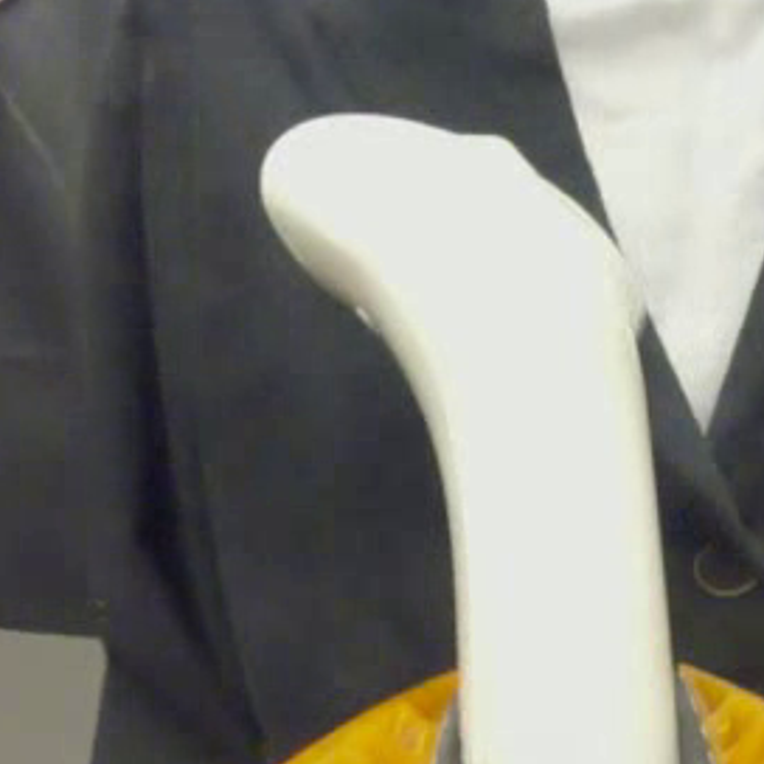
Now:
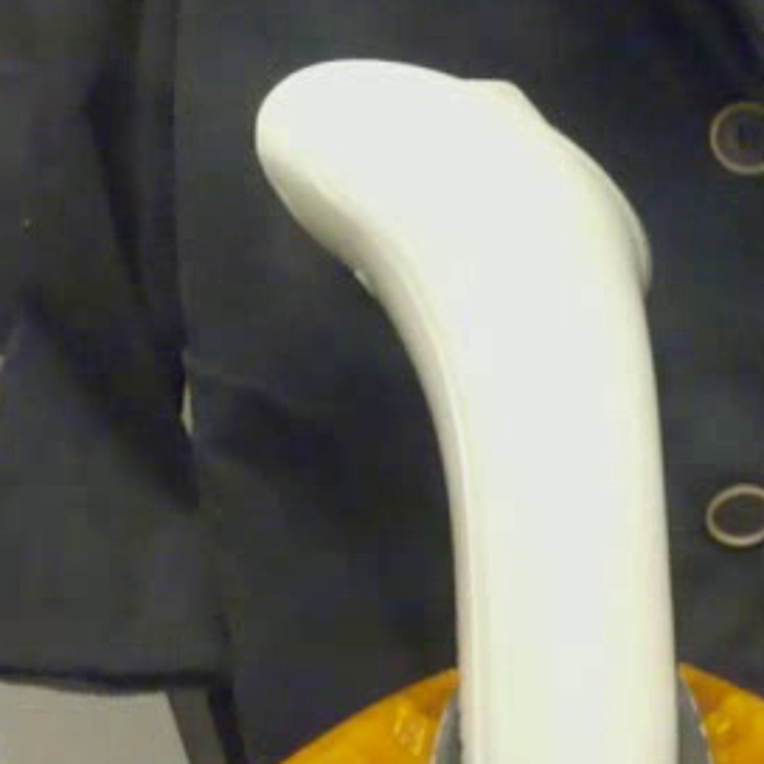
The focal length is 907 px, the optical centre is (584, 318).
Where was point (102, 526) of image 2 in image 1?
out of view
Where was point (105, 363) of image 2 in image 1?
[203, 718]
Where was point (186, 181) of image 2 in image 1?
[254, 629]
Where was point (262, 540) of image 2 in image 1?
out of view
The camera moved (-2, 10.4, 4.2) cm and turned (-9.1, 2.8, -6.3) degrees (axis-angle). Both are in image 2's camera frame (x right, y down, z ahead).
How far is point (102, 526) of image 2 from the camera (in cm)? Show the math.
In image 1: out of view, so can't triangulate
Depth ≈ 28.2 cm
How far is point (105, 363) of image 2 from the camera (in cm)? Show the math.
In image 1: (203, 718)
Lens distortion: too large to triangulate
Depth ≈ 29.9 cm
